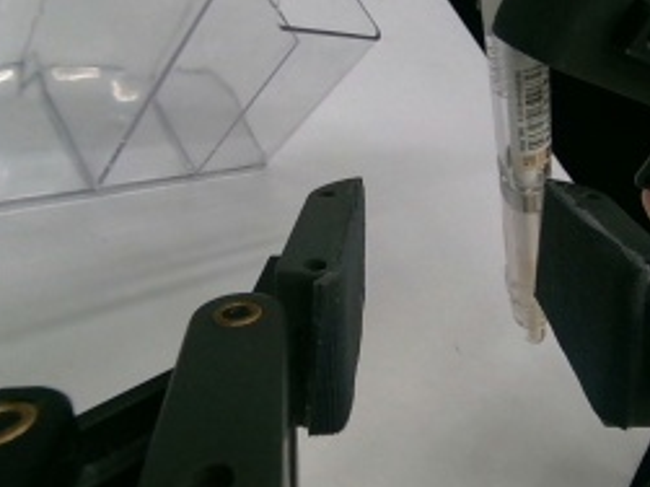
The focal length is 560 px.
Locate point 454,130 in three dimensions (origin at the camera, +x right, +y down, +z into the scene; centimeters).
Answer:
(9.6, -8.3, 40.3)

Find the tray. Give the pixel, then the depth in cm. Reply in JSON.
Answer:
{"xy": [125, 79], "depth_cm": 16.2}

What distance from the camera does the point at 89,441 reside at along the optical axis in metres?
0.069

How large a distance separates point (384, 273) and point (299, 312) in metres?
0.200

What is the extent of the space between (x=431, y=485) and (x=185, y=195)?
0.153 meters

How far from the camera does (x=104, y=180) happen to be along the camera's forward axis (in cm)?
20.8

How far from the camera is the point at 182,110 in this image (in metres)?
0.190

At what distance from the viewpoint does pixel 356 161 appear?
313 mm

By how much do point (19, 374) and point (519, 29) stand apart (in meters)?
0.158

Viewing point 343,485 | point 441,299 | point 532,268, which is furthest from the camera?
point 441,299

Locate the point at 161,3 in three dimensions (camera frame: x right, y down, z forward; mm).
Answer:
(-39, -59, 142)

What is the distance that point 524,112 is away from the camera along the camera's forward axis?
106mm

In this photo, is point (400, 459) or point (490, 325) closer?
point (400, 459)

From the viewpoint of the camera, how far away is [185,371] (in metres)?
0.068

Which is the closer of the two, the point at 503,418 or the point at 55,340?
the point at 55,340

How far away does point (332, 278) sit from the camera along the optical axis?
8.1 cm

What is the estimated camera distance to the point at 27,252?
0.189 m

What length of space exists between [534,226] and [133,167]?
14.4 centimetres
